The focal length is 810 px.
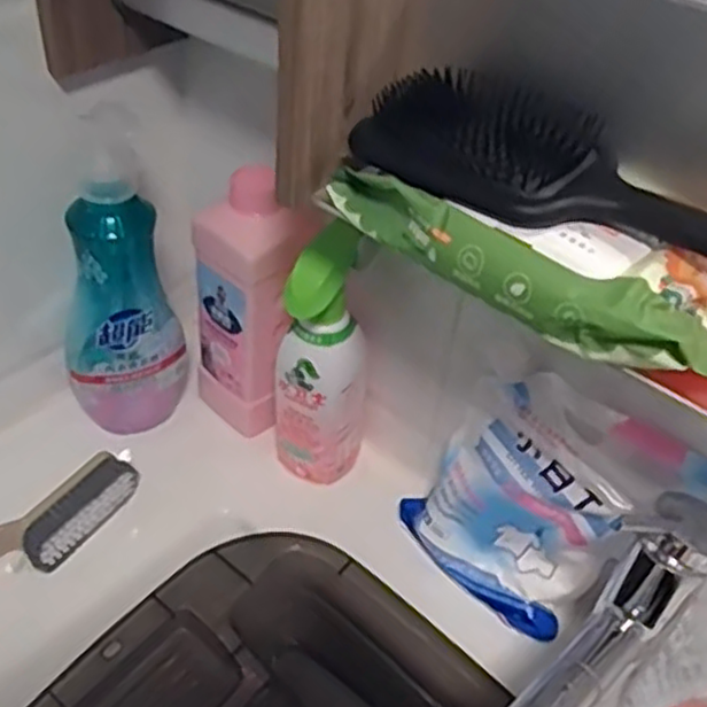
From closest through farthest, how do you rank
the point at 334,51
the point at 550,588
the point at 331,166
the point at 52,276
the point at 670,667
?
the point at 334,51, the point at 331,166, the point at 670,667, the point at 550,588, the point at 52,276

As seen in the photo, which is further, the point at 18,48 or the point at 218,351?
the point at 218,351

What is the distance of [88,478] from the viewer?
644mm

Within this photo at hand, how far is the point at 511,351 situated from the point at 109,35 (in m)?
0.38

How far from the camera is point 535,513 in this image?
1.933 ft

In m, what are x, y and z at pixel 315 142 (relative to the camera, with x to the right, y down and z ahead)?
(-0.022, -0.119, 0.458)

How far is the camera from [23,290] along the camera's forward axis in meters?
0.68

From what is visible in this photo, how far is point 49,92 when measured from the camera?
59.7 cm

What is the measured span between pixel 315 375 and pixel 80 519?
0.710ft

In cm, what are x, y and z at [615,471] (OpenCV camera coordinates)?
(17.1, 7.7, 53.6)

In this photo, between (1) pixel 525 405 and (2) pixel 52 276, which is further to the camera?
(2) pixel 52 276

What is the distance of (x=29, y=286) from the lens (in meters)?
0.68

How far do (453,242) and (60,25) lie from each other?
36.0 centimetres

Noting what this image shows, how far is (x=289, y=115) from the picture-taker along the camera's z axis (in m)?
0.44

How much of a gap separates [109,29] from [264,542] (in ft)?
1.32

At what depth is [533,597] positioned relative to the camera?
617 mm

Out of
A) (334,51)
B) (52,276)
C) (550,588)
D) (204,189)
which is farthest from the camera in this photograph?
(204,189)

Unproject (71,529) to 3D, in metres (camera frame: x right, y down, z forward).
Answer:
(-0.218, 0.136, 0.619)

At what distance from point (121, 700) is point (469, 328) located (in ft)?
1.18

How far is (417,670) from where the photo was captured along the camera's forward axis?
1.939 feet

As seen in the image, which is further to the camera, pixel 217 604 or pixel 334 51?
pixel 217 604

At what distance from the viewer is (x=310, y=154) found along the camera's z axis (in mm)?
458

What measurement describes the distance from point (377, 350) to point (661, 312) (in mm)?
355
